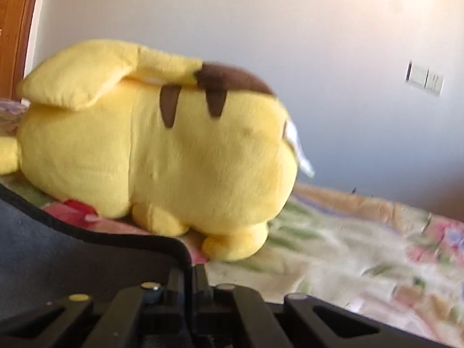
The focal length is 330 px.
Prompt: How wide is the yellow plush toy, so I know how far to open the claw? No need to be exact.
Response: 21 cm

